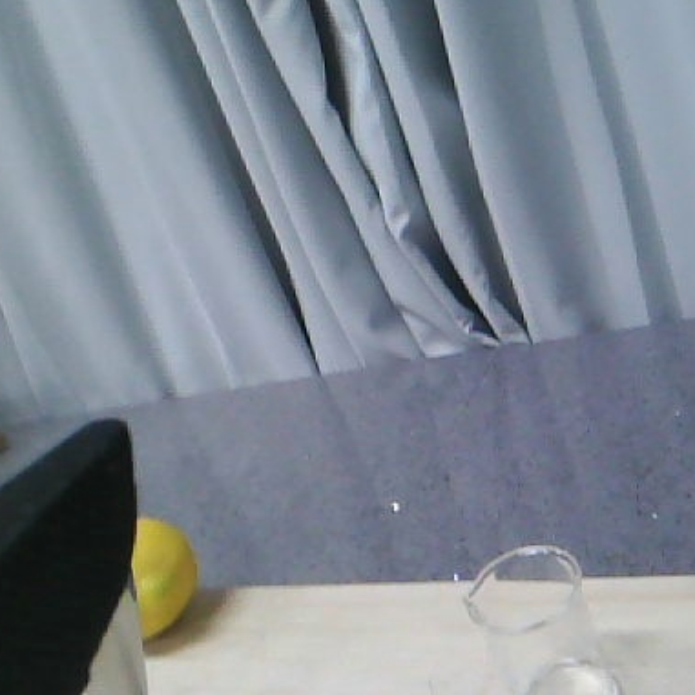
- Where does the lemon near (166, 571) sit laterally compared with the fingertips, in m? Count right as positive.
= -0.153
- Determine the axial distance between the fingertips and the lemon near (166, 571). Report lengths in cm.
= 31.0
